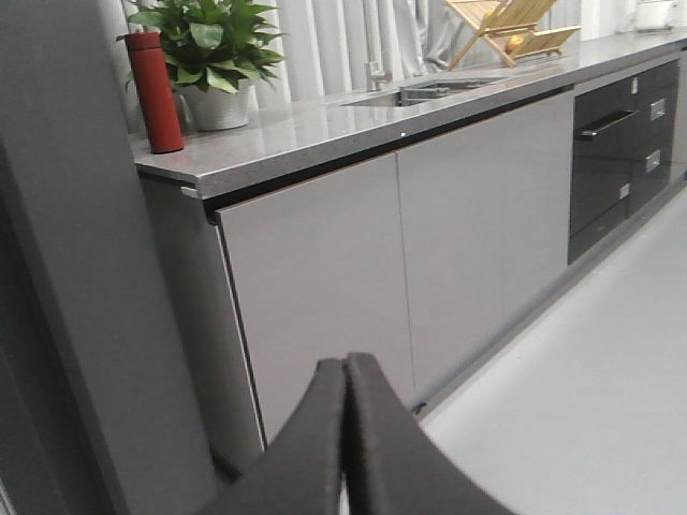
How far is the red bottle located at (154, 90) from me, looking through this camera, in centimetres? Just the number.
107

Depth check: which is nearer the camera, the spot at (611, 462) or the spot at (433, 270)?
spot at (611, 462)

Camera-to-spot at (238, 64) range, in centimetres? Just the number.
121

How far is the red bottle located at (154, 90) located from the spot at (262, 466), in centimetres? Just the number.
112

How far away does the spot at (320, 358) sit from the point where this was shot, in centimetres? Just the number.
115

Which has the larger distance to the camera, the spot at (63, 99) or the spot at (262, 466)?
spot at (63, 99)

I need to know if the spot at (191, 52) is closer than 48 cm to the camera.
No

